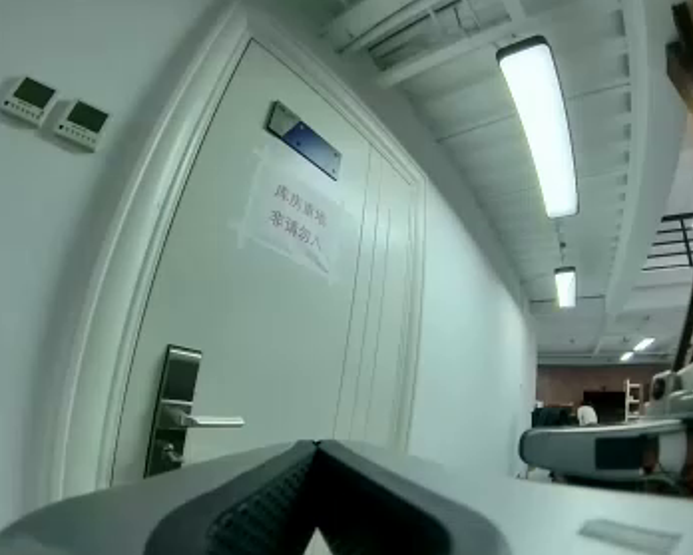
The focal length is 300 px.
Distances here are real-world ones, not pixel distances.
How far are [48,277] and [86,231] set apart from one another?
3.94 inches

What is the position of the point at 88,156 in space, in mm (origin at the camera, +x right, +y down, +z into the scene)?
(-446, -222, 394)

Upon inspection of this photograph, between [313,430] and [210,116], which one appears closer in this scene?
[210,116]

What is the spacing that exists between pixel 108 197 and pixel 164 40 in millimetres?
410

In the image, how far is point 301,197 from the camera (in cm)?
79.3

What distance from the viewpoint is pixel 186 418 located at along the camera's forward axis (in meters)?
0.493

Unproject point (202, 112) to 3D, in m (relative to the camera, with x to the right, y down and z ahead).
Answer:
(-0.314, -0.378, 0.578)

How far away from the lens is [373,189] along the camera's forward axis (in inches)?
41.77

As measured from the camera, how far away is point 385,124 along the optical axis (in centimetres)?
119.2

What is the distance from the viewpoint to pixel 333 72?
3.083 feet

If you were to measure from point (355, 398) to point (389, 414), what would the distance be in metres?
0.214

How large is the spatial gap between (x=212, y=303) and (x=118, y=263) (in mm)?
203

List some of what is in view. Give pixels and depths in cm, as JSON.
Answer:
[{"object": "lock plate", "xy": [174, 402], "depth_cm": 48.0}]

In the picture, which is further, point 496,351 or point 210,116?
point 496,351

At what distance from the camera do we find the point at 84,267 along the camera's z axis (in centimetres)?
38.5

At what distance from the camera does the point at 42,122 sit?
326 millimetres

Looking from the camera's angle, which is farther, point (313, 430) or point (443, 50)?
point (443, 50)

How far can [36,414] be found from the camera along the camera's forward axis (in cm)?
29.6
